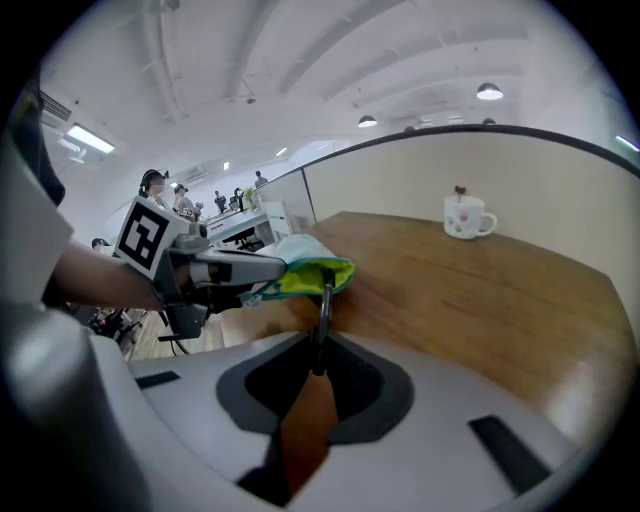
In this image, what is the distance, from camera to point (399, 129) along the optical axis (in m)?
3.98

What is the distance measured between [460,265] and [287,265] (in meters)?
0.30

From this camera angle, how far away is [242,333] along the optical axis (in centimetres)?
21.7

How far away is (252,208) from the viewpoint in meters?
1.80

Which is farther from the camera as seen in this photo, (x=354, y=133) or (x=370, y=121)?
(x=354, y=133)

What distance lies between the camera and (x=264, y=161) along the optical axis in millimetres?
3800

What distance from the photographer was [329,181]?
696mm

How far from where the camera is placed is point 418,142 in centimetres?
32.6

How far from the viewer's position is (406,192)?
0.43 metres

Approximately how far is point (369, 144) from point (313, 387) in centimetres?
65.3

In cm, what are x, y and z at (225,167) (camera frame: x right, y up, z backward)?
(-267.2, 244.7, -339.2)

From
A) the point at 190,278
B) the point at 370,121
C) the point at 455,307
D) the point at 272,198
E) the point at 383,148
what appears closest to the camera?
the point at 190,278

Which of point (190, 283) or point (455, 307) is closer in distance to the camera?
point (190, 283)

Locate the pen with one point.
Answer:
(323,318)

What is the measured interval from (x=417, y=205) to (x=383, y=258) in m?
0.27

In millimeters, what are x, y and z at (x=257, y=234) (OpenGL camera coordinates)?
(-1263, 421, -2787)

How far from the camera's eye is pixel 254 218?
1206 mm

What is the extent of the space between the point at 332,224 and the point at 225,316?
46.7 cm
